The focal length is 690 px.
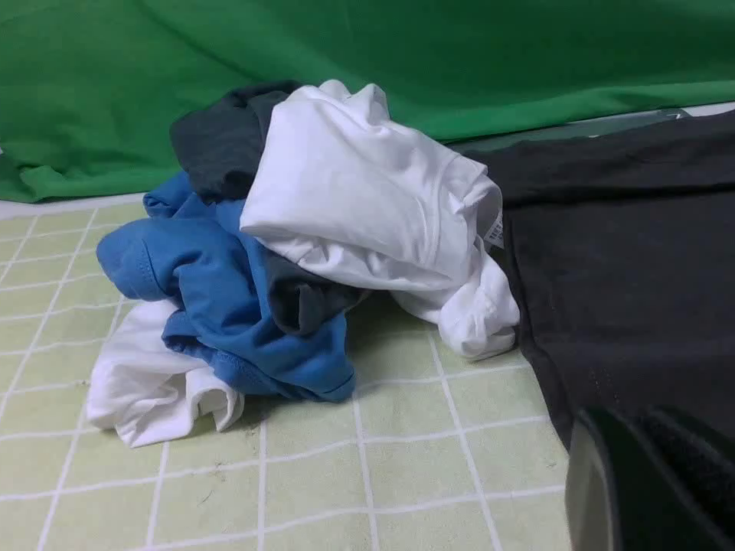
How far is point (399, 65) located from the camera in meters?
0.621

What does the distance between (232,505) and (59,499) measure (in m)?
0.082

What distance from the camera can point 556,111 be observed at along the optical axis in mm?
632

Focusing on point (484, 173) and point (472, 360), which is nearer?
point (472, 360)

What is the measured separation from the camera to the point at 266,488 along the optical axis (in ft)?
1.013

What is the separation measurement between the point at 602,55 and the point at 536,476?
1.508 feet

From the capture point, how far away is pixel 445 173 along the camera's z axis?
1.355 feet

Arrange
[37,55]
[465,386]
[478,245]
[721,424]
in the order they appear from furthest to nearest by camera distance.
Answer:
[37,55], [478,245], [465,386], [721,424]

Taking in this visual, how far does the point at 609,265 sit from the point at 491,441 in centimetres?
16.4

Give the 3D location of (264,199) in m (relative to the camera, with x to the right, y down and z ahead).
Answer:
(-0.053, -0.039, 0.355)

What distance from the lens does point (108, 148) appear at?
2.045ft

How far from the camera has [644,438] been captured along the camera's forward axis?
10.3 cm

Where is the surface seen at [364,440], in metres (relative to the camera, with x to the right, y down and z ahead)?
(-0.001, 0.078, 0.327)

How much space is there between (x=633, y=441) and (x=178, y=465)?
265 millimetres

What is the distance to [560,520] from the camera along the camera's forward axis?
281 millimetres

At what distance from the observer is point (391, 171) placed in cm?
39.2

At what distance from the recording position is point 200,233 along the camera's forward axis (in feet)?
1.196

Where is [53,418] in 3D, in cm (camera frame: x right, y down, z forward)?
(-16.5, 7.5, 36.2)

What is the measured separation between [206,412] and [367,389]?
0.082 m

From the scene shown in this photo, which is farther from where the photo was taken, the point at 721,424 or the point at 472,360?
the point at 472,360

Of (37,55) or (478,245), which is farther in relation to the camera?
(37,55)

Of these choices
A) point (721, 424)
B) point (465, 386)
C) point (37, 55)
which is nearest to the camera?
point (721, 424)
